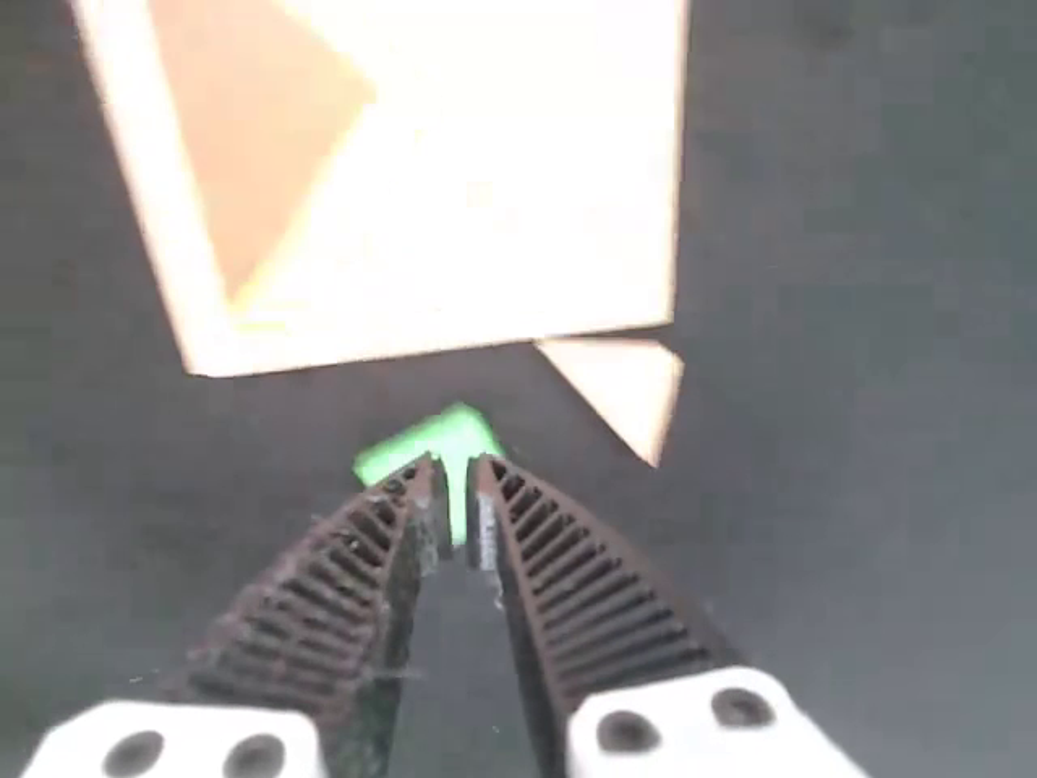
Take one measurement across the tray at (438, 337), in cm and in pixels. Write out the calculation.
True size: about 13.5 cm
Edge pixels: (128, 188), (678, 188)
Size in the image = 678 - 128 = 550 px
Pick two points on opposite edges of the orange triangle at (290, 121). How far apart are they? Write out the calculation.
True size: about 4.4 cm
Edge pixels: (187, 150), (371, 99)
Size in the image = sqrt((371 - 187)^2 + (150 - 99)^2) = 191 px
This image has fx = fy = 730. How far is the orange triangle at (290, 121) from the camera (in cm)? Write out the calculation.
Distance = focal length * true size / size in the image = 730 * 4.4 / 191 = 16.8 cm
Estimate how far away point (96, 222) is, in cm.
17.8
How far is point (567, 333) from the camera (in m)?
0.207
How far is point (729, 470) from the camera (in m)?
0.239
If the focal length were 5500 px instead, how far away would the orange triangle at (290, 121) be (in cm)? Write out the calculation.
Distance = focal length * true size / size in the image = 5500 * 4.4 / 191 = 126.7 cm
